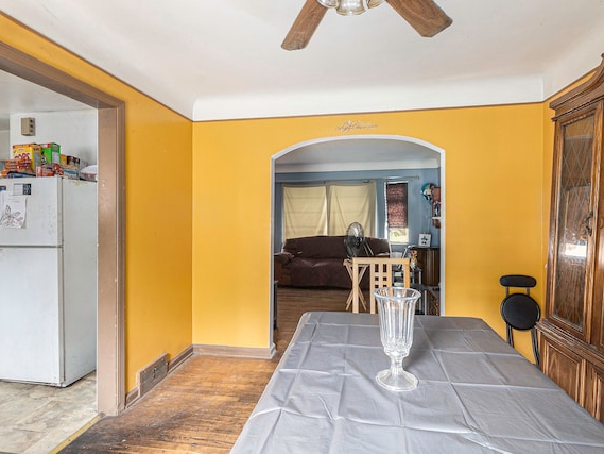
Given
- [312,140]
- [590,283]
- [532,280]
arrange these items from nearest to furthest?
1. [590,283]
2. [532,280]
3. [312,140]

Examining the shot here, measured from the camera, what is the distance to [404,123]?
9.00 ft

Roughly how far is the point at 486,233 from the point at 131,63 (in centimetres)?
287

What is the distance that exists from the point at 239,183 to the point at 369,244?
4.02 m

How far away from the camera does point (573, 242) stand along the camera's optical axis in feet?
5.52

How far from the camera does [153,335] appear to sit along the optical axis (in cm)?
244

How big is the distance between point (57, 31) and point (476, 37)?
2280 millimetres

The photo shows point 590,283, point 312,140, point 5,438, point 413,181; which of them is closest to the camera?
point 590,283

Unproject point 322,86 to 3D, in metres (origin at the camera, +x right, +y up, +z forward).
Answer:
(0.16, 1.13, 2.66)

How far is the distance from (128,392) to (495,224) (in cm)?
293

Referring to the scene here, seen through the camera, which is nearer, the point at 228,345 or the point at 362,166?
the point at 228,345

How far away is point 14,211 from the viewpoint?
7.70ft

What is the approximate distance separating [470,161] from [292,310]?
3027 mm

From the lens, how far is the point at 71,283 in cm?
245

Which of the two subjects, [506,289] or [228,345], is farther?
[228,345]

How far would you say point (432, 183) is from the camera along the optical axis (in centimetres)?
619

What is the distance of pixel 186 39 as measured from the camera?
6.38ft

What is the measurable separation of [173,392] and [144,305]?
0.66 metres

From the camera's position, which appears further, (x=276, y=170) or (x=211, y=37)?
(x=276, y=170)

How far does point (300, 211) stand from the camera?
6.95 m

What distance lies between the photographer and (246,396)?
233cm

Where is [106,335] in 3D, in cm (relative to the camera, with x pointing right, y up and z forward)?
(-124, -68, 205)

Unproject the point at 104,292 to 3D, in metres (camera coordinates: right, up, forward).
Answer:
(-1.25, -0.42, 2.05)
